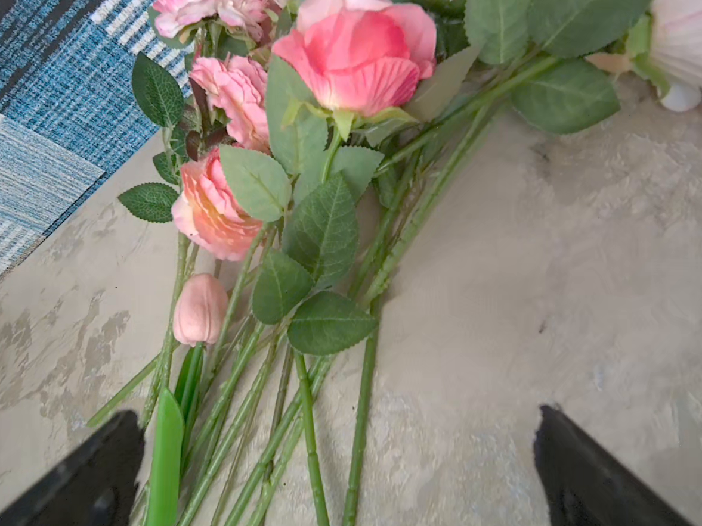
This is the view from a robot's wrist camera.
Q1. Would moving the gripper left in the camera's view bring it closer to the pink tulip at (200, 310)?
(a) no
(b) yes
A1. b

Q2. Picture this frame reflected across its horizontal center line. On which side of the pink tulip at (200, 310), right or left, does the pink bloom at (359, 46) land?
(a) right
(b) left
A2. a

